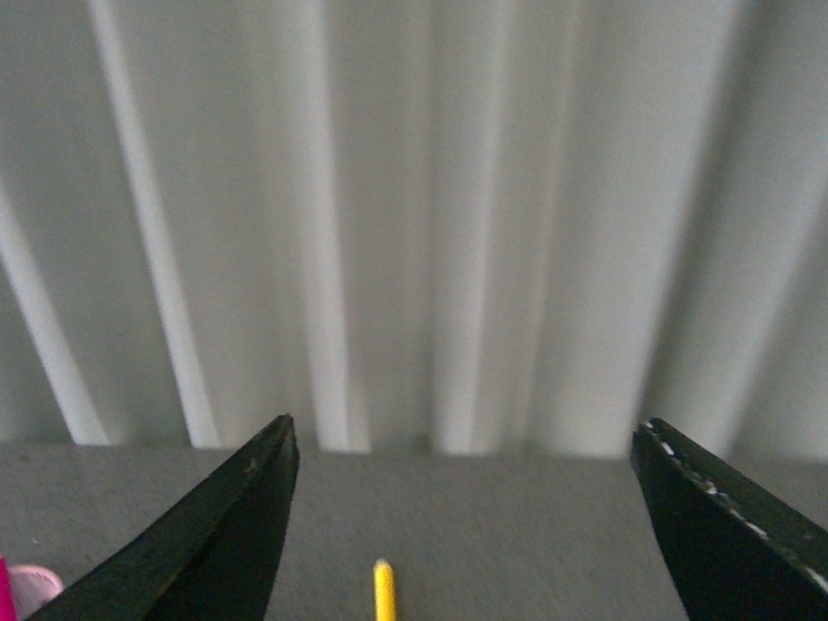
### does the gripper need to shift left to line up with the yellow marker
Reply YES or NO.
YES

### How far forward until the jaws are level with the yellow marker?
0.210 m

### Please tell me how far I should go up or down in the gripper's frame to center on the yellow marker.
0.367 m down

